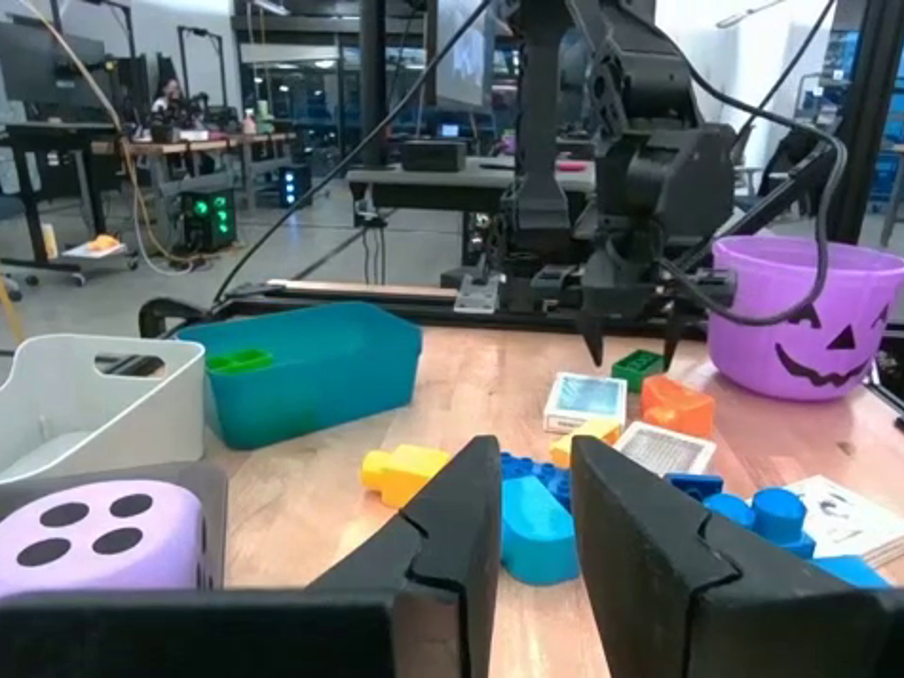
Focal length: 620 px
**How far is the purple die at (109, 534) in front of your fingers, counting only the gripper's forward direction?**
10.7 centimetres ahead.

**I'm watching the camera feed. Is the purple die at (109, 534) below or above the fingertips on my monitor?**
In the photo, the purple die at (109, 534) is below the fingertips.

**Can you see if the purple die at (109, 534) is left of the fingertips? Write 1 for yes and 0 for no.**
1

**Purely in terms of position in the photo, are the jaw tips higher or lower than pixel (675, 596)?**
The jaw tips are higher in the photo.

